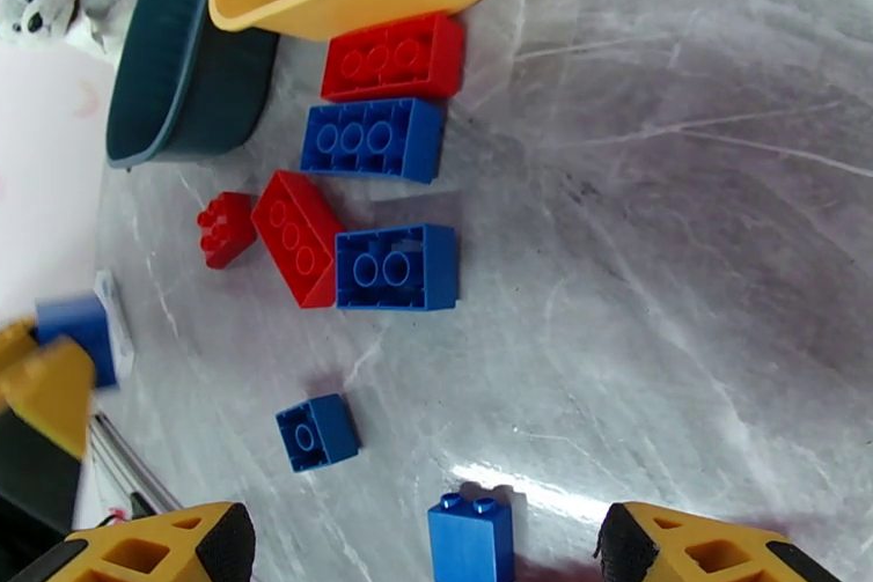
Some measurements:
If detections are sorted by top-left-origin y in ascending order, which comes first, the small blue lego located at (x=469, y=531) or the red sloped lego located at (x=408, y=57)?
the red sloped lego

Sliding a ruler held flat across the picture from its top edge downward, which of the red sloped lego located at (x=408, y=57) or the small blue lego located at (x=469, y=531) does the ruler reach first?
the red sloped lego

